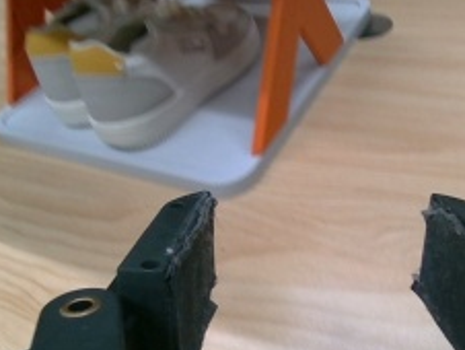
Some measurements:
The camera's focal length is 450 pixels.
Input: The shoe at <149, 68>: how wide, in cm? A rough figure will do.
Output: 7 centimeters.
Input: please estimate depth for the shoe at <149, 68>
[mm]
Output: 273 millimeters.
